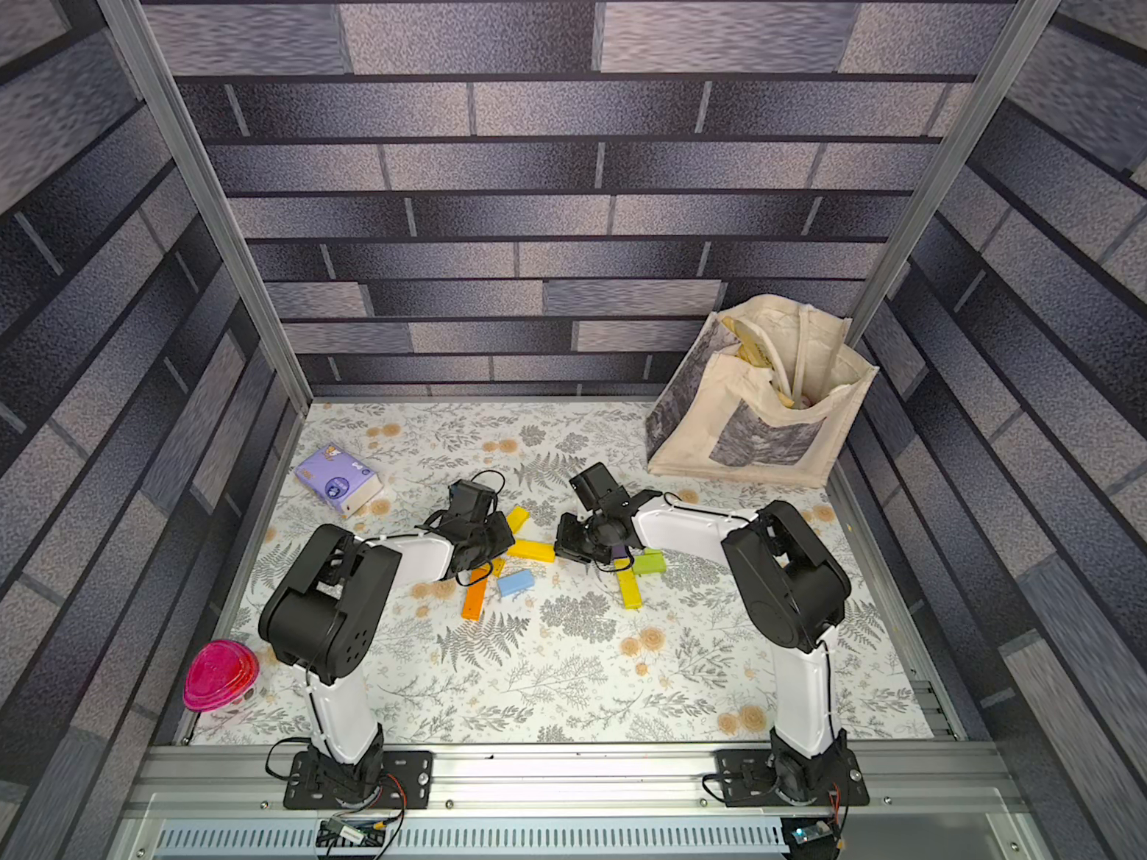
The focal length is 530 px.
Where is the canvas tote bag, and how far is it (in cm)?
(757, 388), 88.9 cm
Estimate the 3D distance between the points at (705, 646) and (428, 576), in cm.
49.3
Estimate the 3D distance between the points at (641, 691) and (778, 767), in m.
0.214
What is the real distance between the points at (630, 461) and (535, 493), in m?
0.216
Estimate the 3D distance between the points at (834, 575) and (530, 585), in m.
0.516
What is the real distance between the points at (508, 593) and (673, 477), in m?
0.416
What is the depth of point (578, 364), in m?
1.211
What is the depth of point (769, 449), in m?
0.946
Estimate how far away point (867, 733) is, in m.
0.798
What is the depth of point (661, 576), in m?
0.960
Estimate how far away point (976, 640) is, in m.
0.817
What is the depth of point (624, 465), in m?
1.125
